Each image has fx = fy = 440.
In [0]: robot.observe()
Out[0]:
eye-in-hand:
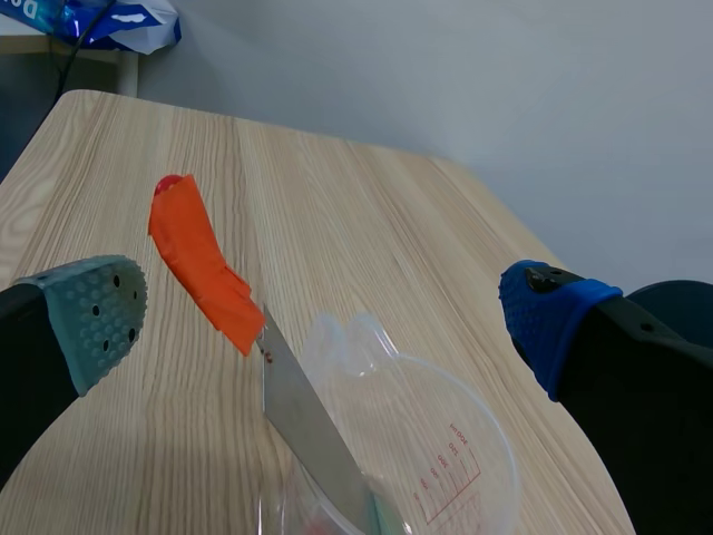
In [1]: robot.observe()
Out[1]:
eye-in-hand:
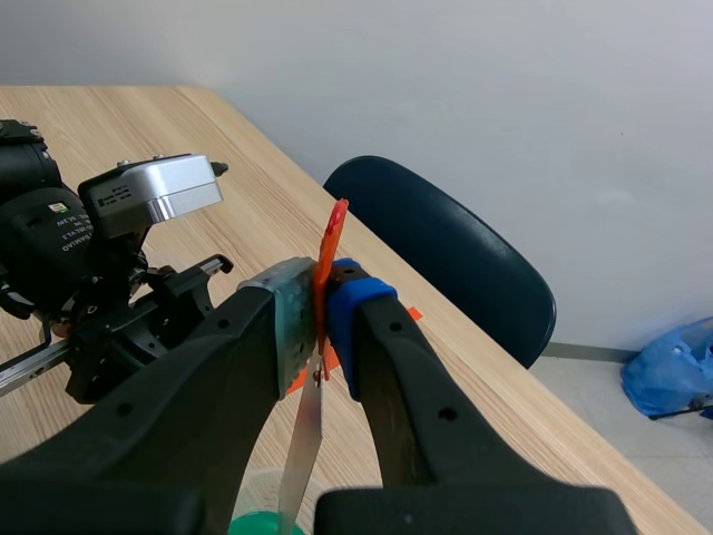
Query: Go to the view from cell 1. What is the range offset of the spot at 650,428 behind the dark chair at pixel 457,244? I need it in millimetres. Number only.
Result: 1022
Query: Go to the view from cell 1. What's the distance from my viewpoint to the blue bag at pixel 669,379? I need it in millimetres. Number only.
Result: 1630
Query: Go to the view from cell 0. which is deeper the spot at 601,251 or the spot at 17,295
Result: spot at 601,251
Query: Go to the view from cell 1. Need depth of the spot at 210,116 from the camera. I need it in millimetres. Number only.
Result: 795
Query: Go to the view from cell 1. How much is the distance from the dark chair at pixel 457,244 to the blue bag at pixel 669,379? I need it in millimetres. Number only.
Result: 1475
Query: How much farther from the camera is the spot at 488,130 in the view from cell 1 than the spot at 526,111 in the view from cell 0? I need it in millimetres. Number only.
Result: 346
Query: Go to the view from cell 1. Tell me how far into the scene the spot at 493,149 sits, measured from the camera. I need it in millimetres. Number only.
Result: 1073
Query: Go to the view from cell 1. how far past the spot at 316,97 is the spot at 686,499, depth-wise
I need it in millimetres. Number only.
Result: 572
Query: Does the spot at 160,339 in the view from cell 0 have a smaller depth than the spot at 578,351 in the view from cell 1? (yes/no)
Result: yes
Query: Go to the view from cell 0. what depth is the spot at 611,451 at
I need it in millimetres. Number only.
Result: 80
